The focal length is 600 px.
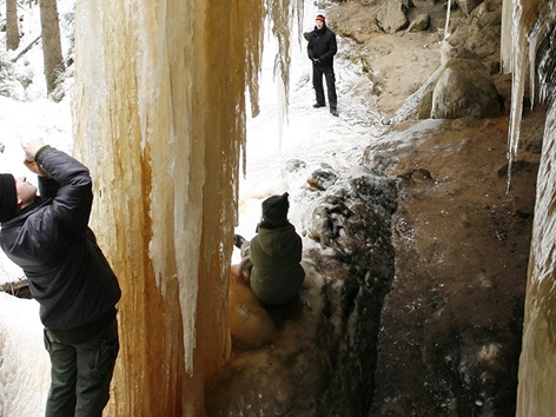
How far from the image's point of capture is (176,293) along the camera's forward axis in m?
3.52

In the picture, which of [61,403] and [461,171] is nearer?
[61,403]

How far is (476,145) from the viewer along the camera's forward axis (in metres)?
7.18

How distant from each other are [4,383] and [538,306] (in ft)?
10.6

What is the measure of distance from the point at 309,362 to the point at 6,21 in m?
12.9

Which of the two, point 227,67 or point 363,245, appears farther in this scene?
point 363,245

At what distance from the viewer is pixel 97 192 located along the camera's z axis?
3332 mm

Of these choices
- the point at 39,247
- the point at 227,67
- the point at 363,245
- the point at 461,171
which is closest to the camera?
the point at 39,247

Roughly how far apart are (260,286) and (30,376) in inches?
66.1

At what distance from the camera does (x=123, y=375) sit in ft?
11.7

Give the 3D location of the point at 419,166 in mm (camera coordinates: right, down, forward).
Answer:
(1684, -496, 7074)

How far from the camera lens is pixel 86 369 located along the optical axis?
3088mm

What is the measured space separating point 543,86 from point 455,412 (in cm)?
339

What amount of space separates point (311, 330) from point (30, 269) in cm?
201

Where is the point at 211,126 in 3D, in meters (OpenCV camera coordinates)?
(-0.38, -0.46, 3.37)

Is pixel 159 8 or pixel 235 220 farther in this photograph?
pixel 235 220

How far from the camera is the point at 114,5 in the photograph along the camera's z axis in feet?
9.93

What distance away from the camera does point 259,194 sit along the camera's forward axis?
7.14m

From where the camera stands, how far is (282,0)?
399 centimetres

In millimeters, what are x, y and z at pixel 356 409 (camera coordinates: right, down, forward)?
(515, 1320, 3919)

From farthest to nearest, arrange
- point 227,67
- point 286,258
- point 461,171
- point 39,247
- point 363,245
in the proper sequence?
1. point 461,171
2. point 363,245
3. point 286,258
4. point 227,67
5. point 39,247

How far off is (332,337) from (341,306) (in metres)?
0.36

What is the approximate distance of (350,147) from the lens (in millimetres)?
8182
